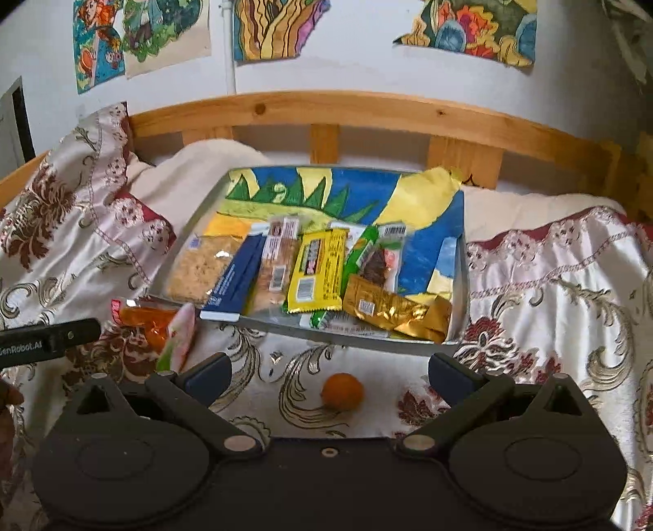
**Question:** Quick check: width of the small orange ball?
A. 0.035 m
B. 0.157 m
C. 0.016 m
D. 0.074 m
**Answer:** A

**Question:** how far away is the small orange ball from the camera in this shot
A. 0.576 m
B. 0.244 m
C. 0.884 m
D. 0.375 m
**Answer:** B

